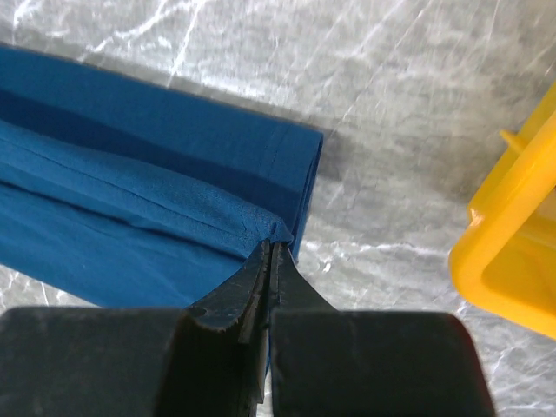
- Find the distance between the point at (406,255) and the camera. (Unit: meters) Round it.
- About 0.22 meters.
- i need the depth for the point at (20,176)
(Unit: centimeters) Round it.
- About 27 centimeters.
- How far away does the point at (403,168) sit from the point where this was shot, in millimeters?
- About 193 millimeters.
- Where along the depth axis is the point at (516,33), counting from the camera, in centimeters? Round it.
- About 15 centimeters.
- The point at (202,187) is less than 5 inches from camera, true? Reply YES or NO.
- NO.
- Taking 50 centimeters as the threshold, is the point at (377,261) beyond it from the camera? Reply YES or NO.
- NO.
